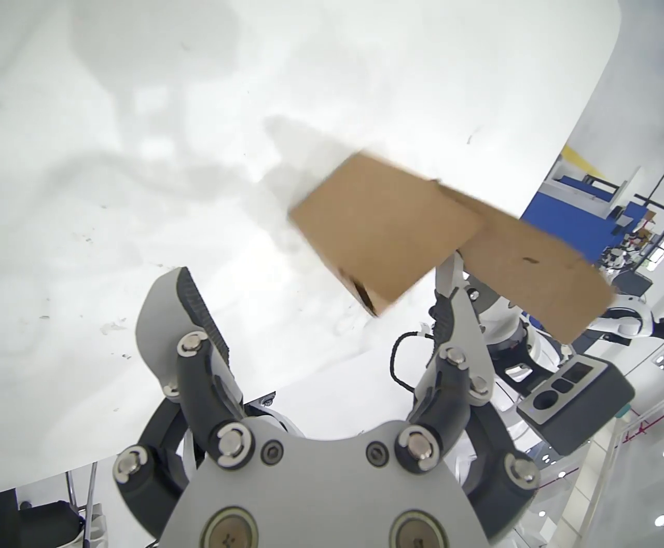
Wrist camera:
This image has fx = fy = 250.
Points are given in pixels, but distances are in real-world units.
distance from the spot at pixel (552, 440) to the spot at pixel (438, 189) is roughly 7.1 in
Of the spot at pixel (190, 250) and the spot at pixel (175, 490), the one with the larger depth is the spot at pixel (190, 250).
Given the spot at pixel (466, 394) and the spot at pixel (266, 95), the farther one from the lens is the spot at pixel (266, 95).
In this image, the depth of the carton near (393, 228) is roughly 5.9 in.
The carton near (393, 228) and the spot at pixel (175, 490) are 5.9 in apart.
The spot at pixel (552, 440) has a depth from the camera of 5.9 in.
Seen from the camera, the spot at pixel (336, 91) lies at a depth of 6.4 in.
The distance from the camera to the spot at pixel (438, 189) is 5.9 in.
